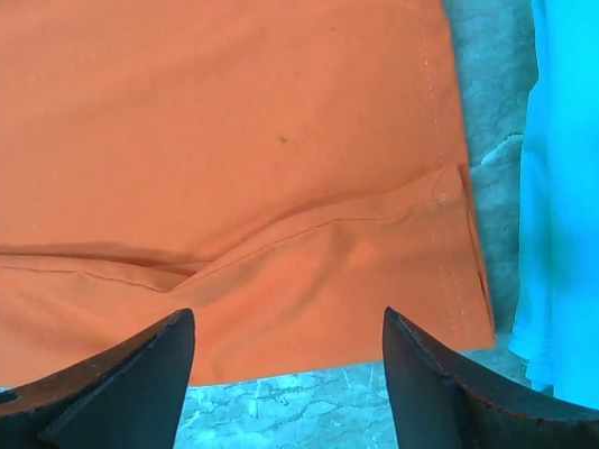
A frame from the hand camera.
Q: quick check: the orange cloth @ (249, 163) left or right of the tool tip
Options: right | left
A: left
